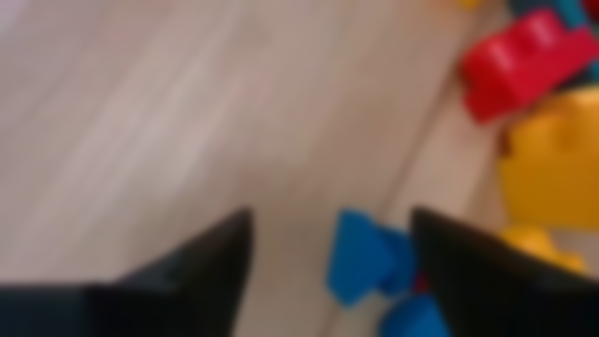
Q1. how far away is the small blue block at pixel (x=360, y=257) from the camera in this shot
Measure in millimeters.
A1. 148 millimeters

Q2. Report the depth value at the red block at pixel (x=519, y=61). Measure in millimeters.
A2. 154 millimeters

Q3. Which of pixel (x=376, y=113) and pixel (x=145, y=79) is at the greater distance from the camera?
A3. Pixel (x=376, y=113)

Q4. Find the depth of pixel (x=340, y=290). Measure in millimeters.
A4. 151 millimeters

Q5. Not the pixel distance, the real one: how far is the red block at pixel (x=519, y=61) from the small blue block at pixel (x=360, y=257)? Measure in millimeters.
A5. 129 millimeters

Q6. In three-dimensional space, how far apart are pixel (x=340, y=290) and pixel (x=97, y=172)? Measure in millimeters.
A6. 124 millimeters

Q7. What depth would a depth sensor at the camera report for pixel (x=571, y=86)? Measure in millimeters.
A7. 176 millimeters

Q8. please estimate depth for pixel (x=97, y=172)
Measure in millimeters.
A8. 130 millimeters

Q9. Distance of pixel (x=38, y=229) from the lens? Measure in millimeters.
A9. 124 millimeters

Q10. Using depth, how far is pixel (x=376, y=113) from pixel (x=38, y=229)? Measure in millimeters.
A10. 164 millimeters

